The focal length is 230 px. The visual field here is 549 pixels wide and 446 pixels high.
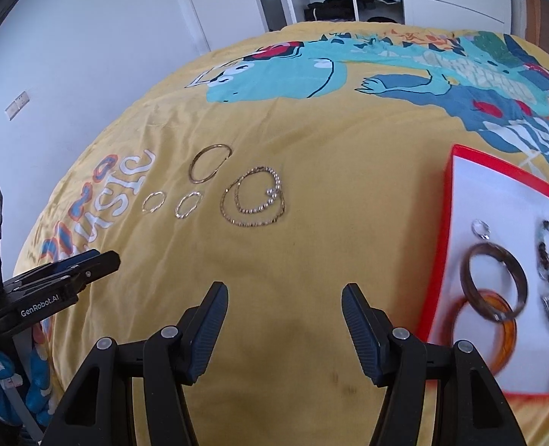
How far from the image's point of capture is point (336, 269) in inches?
6.96

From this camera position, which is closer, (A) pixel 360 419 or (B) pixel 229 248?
(A) pixel 360 419

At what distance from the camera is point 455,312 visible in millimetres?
124

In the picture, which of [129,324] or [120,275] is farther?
[120,275]

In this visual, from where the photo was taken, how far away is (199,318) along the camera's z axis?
84mm

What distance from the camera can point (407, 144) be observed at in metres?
0.228

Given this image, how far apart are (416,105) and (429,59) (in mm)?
302

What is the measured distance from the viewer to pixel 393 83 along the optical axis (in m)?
0.315

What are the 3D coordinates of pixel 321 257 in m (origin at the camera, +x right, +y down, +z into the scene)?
(0.038, 0.028, 0.187)

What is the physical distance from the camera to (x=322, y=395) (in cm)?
12.4

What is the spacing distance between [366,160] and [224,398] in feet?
0.847

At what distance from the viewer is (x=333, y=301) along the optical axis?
16.3 centimetres

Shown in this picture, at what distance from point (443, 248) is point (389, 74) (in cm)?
37.3

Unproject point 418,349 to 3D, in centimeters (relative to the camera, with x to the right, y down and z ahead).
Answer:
(4.9, 4.3, 6.0)

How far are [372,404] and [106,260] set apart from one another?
9.09 inches

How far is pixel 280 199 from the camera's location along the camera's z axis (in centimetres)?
23.2

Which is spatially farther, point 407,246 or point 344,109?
point 344,109

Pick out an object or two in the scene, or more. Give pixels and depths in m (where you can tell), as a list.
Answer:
- amber bangle (483, 333)
- red tray (437, 272): 0.134 m
- dark bangle (495, 286)
- small ring (481, 229)
